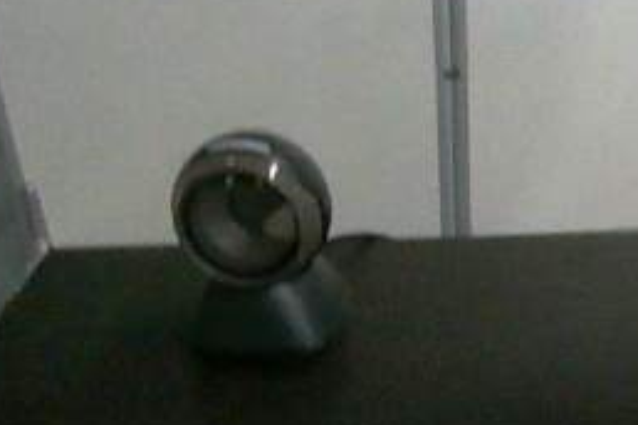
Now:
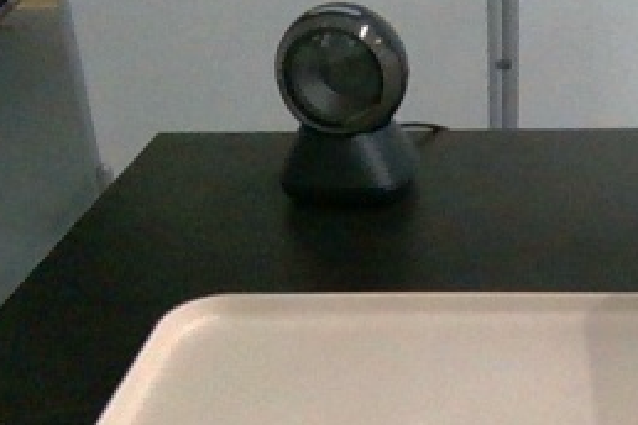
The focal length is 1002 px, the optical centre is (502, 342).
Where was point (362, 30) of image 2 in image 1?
[271, 170]
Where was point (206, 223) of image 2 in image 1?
[97, 398]
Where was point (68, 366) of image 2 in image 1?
out of view
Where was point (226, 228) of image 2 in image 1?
[120, 405]
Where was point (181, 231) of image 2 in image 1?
[67, 410]
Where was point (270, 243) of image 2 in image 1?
out of view
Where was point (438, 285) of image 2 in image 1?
out of view
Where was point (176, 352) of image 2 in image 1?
out of view
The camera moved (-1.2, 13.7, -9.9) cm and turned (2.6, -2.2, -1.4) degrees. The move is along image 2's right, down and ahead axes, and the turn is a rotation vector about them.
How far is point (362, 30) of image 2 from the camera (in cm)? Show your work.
Match in image 1: (271, 170)
Lens distortion: small
With the camera's turn undone = (271, 170) rotated by (-2.6, 2.2, 1.4) degrees = (316, 213)
Disparity in y = 213 - 30 = 183 px
Pixels from centre = 213 - 342 = -129 px
Depth = (focal length * move down - pixels from centre * move ahead) / disparity = (1002 * 13.7 - (-129) * (-9.9)) / 183 = (13727.4 - 1277.1) / 183 = 12450.3 / 183 = 68.0 cm
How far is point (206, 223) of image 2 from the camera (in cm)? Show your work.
Match in image 1: (97, 398)
Lens distortion: small
With the camera's turn undone = (97, 398) rotated by (-2.6, 2.2, 1.4) degrees = (138, 433)
Disparity in y = 433 - 223 = 210 px
Pixels from centre = 433 - 342 = 91 px
Depth = (focal length * move down - pixels from centre * move ahead) / disparity = (1002 * 13.7 - 91 * (-9.9)) / 210 = (13727.4 - (-900.9)) / 210 = 14628.3 / 210 = 69.7 cm
